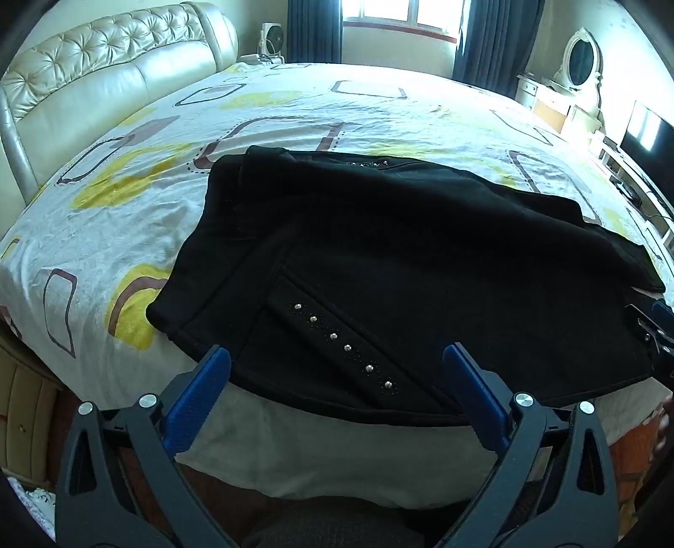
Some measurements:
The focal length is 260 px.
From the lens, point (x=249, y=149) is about 24 cm away.
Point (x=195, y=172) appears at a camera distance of 32 cm.
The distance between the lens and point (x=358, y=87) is 67 cm.
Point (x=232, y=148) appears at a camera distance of 37 cm.
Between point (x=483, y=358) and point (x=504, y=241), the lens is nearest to point (x=483, y=358).
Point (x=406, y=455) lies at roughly 14 cm from the camera.
